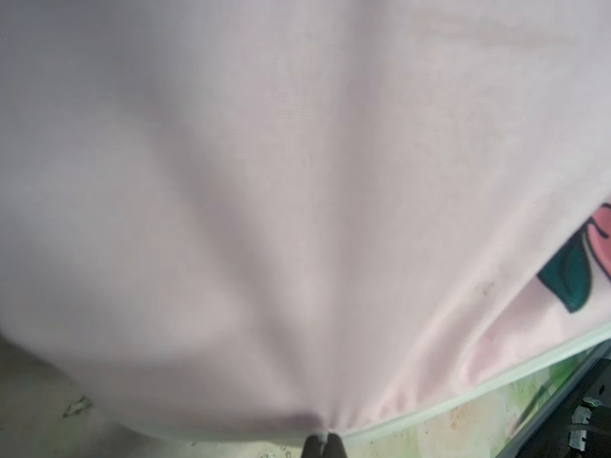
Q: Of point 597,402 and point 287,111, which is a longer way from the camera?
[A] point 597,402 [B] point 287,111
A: [A] point 597,402
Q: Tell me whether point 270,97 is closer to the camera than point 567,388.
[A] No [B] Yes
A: [B] Yes
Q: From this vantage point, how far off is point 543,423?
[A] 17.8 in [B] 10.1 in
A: [B] 10.1 in
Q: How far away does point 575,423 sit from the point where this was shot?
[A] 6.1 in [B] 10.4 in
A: [B] 10.4 in
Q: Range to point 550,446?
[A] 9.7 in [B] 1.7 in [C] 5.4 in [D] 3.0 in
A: [A] 9.7 in
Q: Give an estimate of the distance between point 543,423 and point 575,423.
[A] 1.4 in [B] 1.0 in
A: [A] 1.4 in
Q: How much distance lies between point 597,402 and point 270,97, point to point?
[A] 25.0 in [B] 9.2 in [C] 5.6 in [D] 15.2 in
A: [D] 15.2 in
